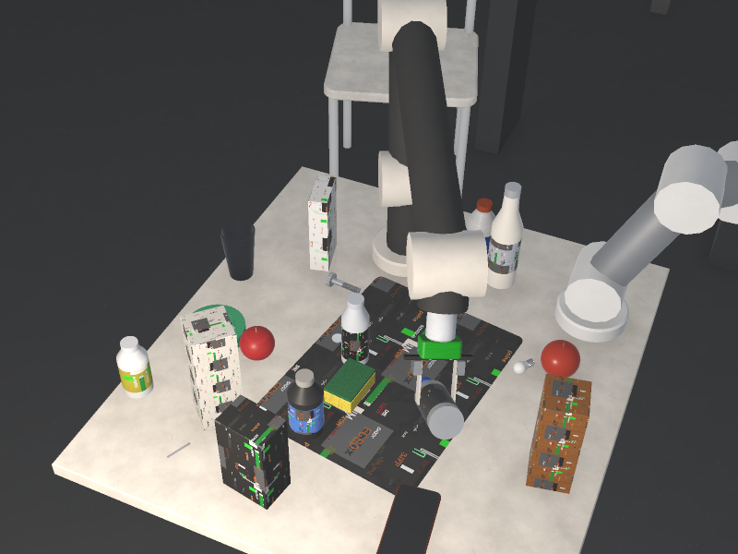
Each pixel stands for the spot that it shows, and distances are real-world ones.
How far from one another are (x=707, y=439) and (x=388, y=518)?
1.23 meters

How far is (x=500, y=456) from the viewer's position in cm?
163.0

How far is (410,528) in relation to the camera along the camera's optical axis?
151.4 centimetres

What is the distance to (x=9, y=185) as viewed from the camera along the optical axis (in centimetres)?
316.7

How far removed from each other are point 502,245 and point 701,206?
410 millimetres

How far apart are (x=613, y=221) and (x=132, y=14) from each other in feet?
7.21

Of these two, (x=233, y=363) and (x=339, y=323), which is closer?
(x=233, y=363)

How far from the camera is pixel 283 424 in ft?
4.83

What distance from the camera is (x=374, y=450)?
1.64m

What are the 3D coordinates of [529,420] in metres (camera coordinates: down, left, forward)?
(0.249, -0.277, 1.688)

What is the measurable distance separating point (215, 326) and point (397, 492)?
1.294 feet

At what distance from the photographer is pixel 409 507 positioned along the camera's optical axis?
1.54 metres

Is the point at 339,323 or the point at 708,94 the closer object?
the point at 339,323

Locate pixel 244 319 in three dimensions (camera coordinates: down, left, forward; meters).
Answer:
(0.080, 0.233, 1.825)

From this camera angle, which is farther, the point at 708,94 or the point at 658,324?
the point at 708,94

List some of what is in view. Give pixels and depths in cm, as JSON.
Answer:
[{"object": "bottle", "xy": [505, 240], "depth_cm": 185.0}]

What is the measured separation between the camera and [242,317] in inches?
72.05

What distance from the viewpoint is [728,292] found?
284.4 centimetres
